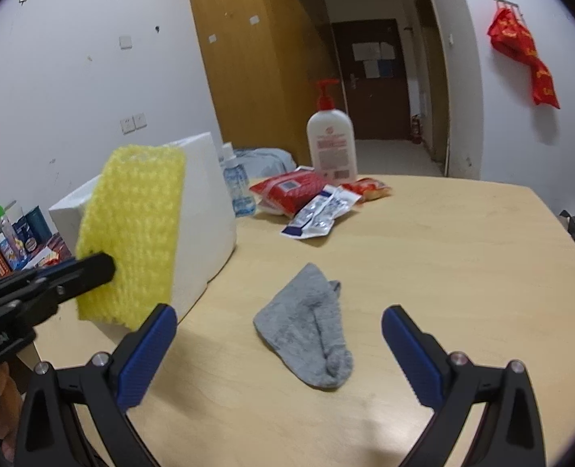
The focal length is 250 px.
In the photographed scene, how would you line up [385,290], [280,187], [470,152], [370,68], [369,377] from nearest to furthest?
1. [369,377]
2. [385,290]
3. [280,187]
4. [470,152]
5. [370,68]

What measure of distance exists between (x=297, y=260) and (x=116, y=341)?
0.248 m

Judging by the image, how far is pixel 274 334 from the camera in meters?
0.198

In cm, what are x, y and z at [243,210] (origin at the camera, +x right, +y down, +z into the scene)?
(-7.6, -4.0, 42.7)

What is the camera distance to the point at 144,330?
80mm

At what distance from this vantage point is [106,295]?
114 mm

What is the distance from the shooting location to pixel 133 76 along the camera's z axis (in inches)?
38.91

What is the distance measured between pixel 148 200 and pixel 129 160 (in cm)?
3.0

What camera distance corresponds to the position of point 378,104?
3346 millimetres

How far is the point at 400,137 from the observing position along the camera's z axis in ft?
11.527

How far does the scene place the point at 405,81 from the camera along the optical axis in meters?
2.967

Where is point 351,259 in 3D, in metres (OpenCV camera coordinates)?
(0.075, 0.030, 0.282)

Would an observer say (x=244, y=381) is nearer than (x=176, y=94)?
Yes

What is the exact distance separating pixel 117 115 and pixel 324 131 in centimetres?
120.3

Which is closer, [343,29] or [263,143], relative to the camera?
[263,143]

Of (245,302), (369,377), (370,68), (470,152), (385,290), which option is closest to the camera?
(369,377)

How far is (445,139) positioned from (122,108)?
2995 mm

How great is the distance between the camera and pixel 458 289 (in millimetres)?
205

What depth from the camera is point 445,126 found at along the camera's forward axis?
7.140 ft

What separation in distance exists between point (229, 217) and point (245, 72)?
1597 mm

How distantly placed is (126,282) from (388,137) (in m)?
4.212

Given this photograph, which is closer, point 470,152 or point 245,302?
point 245,302

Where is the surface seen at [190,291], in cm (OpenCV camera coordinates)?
(-10.7, 6.5, 25.3)
